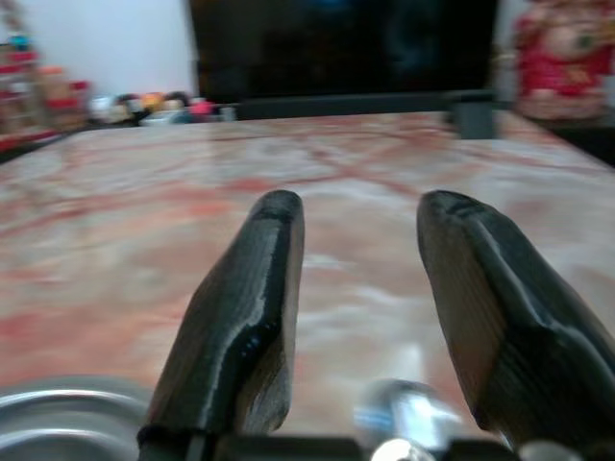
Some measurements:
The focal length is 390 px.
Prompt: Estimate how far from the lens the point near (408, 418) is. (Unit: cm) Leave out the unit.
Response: 16.1

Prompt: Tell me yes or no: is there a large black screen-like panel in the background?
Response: Yes

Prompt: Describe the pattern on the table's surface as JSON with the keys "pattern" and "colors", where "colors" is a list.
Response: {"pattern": "marbled", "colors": ["red", "pink", "white"]}

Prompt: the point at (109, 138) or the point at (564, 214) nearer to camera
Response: point at (564, 214)

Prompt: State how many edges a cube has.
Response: 12 edges

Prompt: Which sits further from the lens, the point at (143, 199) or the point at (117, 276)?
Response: point at (143, 199)

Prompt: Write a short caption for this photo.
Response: Dark gripper fingers over a marbled tabletop

